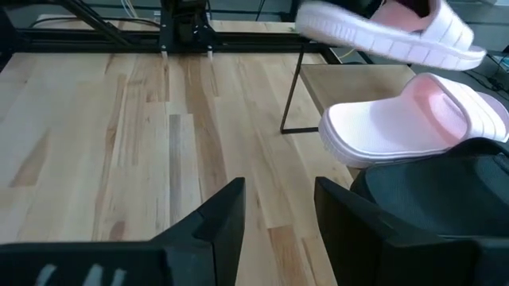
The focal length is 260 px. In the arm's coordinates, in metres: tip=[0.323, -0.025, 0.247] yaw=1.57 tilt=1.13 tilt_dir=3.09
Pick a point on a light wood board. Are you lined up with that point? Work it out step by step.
Light wood board: pixel (133, 130)
Going straight down, the gripper lands: below the image
Error right in the image ~ -0.205 m
Error up in the image ~ 0.263 m
Image right, in the arm's axes = (cos(yaw), sin(yaw)) = (cos(1.57), sin(1.57)) = (0.001, 1.000)
Image up, in the arm's axes = (-sin(yaw), cos(yaw)) = (-1.000, 0.001)
Move = error right * image right + error up * image up = -0.205 * (0.001, 1.000) + 0.263 * (-1.000, 0.001) = (-0.263, -0.205) m
New position = tip + move = (0.323, -0.025) + (-0.263, -0.205) = (0.060, -0.230) m
Length of the move = sqrt((-0.263)**2 + (-0.205)**2) = 0.333 m
Lined up (within 0.02 m)? 0.333 >= 0.02, so no
